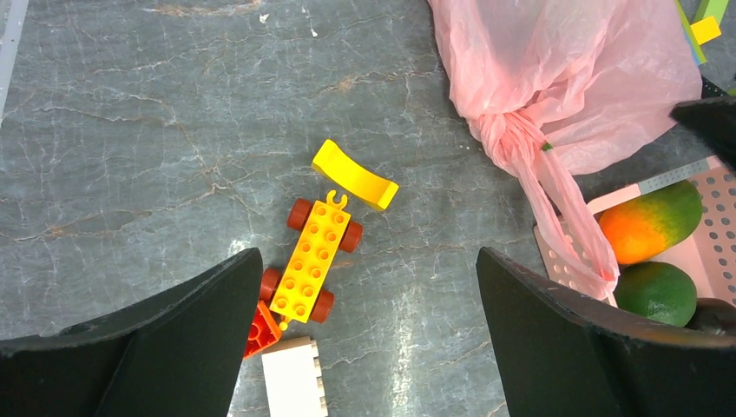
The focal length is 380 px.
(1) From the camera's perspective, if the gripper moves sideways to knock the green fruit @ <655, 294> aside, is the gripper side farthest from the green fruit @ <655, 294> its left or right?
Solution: left
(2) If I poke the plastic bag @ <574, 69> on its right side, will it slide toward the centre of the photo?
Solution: yes
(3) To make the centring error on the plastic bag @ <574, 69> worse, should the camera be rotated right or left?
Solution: left
